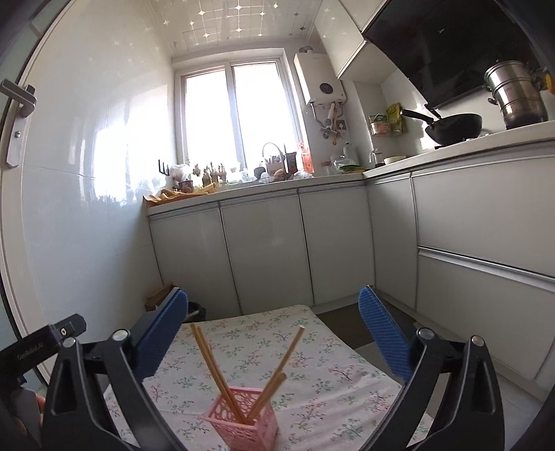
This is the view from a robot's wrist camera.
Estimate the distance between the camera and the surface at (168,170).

4.3 feet

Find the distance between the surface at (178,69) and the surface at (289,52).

3.4 feet

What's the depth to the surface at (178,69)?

4.7 feet

